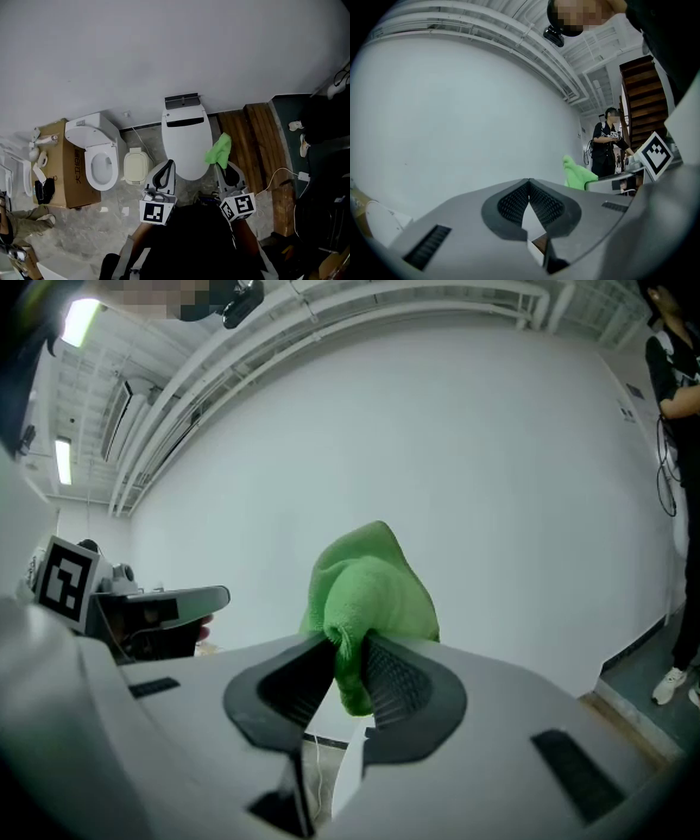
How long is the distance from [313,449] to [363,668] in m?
0.962

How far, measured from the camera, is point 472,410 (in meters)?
0.551

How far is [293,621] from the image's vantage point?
0.885m

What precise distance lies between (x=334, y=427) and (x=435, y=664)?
39.52 inches

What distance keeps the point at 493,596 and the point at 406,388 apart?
1022 millimetres

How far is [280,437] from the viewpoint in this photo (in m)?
0.874

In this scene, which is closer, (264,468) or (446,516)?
(446,516)

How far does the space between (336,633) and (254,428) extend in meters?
1.407

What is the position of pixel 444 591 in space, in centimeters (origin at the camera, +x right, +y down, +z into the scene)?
(36.2, 12.3, 64.6)

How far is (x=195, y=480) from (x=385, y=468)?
161.7 cm

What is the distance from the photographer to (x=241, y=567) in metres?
0.991

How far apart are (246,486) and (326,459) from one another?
0.558m

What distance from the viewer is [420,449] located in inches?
25.33

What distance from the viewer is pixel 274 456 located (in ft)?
2.916

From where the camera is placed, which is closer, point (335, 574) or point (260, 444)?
point (335, 574)

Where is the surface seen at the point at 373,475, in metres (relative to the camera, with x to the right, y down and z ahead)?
(0.102, -0.361, 0.715)

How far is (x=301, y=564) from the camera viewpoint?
0.848m

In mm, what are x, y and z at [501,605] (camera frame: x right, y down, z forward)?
(592, 187, 571)

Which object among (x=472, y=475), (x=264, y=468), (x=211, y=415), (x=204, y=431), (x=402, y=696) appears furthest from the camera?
(x=204, y=431)

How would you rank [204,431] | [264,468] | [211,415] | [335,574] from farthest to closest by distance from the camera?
[204,431] → [211,415] → [264,468] → [335,574]

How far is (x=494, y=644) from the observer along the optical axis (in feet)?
1.909

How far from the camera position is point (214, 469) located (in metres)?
1.091

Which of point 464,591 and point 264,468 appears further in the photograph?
point 264,468
